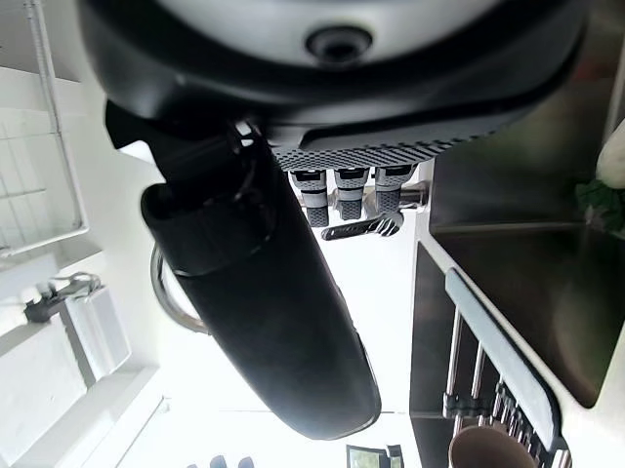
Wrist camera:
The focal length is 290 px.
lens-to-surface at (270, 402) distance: 7.3cm
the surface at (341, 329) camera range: 6.8cm
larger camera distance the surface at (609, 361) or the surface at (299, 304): the surface at (609, 361)
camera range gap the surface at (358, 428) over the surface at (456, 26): 3.8cm
